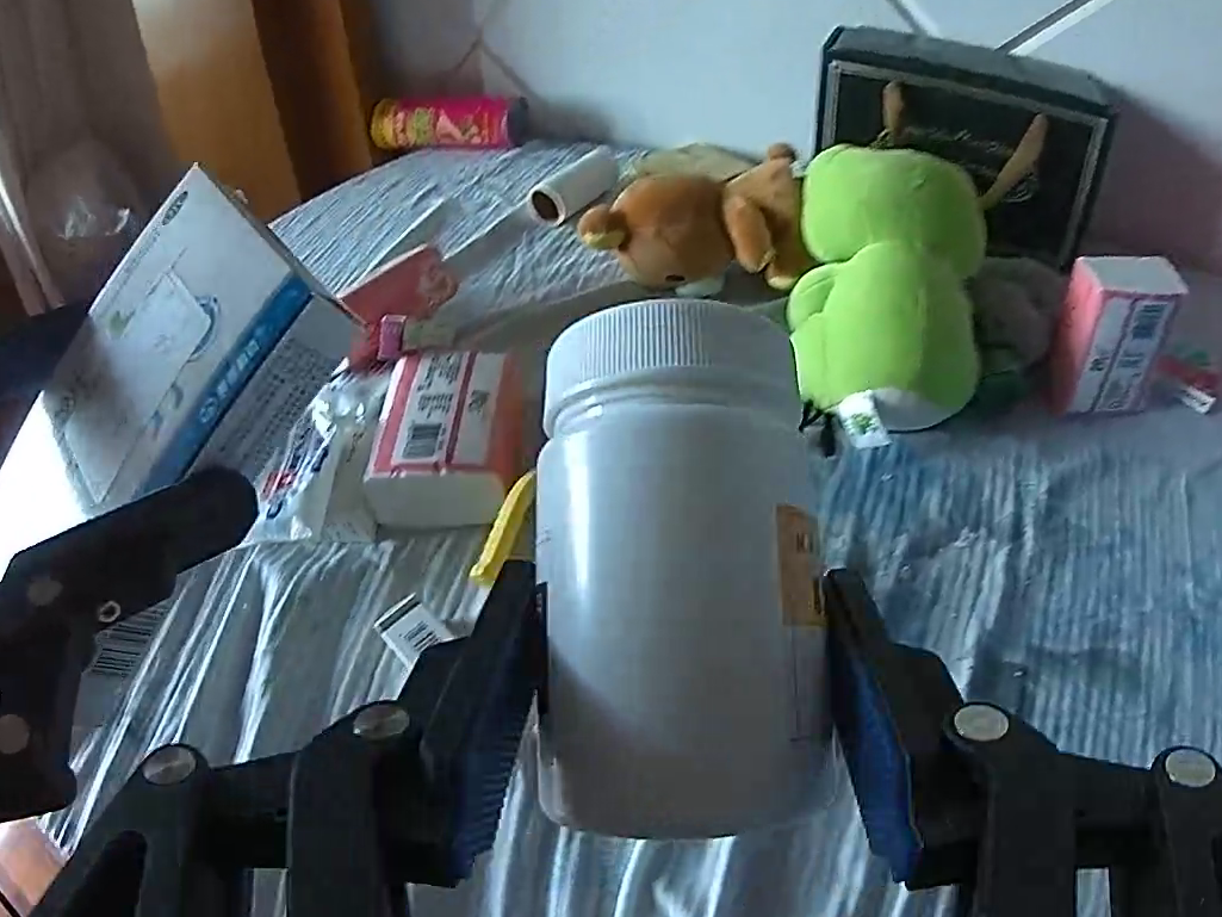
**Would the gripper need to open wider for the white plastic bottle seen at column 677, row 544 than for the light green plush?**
No

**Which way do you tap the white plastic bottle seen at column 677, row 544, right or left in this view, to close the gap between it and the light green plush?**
Right

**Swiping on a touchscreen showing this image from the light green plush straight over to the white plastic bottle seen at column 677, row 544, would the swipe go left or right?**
Left

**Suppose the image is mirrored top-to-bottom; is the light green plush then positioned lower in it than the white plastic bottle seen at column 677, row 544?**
Yes

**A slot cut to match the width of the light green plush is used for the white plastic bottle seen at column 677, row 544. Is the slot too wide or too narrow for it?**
Too wide

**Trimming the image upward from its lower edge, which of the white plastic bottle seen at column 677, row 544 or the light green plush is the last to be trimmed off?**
The light green plush

